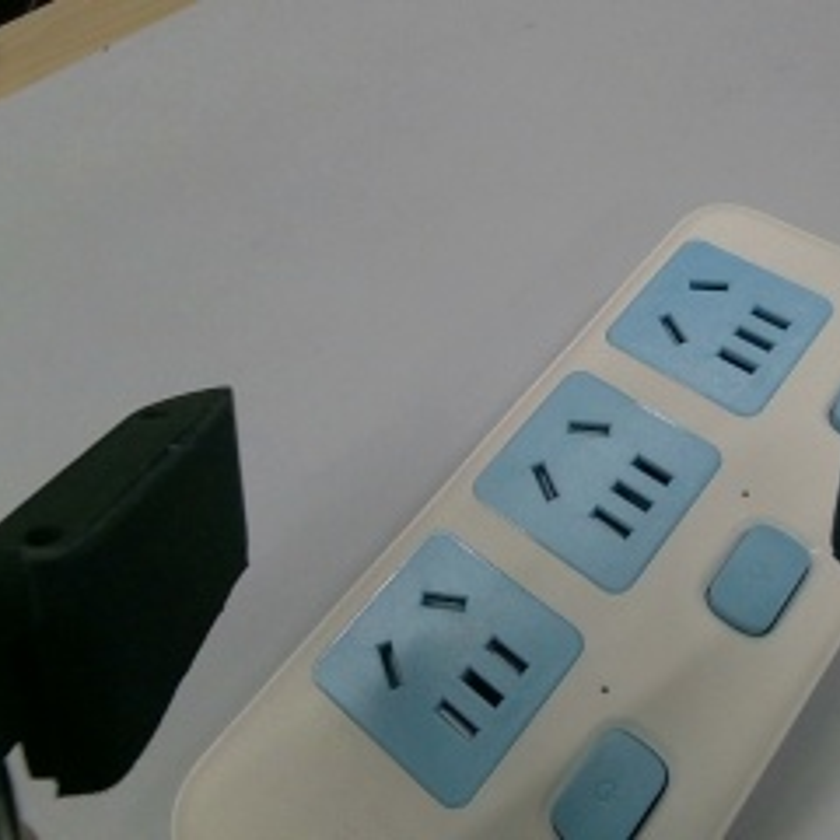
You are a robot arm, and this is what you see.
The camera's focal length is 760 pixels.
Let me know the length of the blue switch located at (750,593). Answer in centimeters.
Around 1.8 centimeters
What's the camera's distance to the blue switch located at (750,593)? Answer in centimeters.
Around 12.4 centimeters
